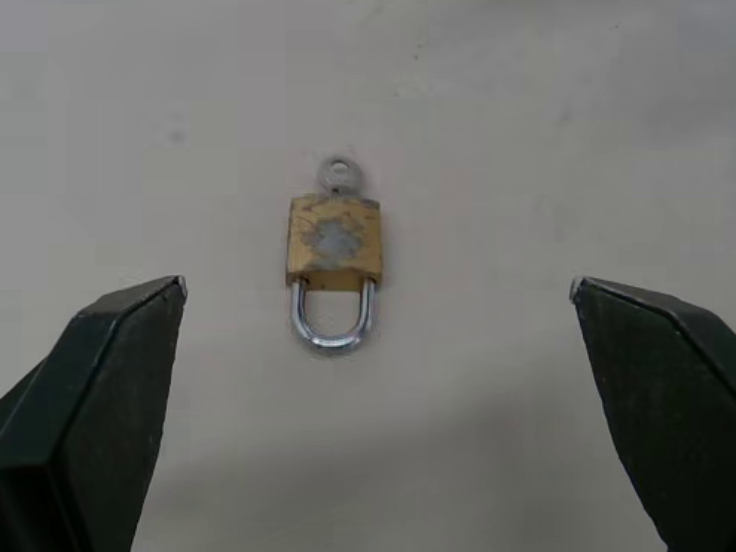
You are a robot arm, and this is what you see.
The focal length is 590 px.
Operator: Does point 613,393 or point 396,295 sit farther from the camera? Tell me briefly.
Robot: Given point 613,393 and point 396,295, the farther one from the lens is point 396,295.
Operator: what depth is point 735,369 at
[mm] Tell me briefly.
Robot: Measured from the camera, point 735,369 is 71 mm away.
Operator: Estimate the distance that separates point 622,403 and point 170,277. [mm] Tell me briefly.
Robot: The straight-line distance between point 622,403 and point 170,277 is 74 mm.
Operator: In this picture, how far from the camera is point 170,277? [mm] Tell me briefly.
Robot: Point 170,277 has a depth from the camera of 96 mm.
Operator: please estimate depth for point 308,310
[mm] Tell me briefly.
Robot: From the lens, point 308,310 is about 141 mm away.
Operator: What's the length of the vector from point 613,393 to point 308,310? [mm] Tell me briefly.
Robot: The 3D distance between point 613,393 and point 308,310 comes to 72 mm.
